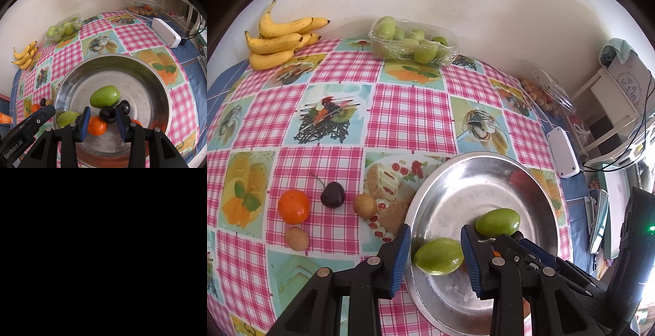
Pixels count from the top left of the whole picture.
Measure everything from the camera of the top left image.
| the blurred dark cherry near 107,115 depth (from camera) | 0.12 m |
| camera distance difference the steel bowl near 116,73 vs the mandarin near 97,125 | 0.05 m |
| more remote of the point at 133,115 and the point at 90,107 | The point at 90,107 |
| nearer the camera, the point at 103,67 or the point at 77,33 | The point at 103,67 |
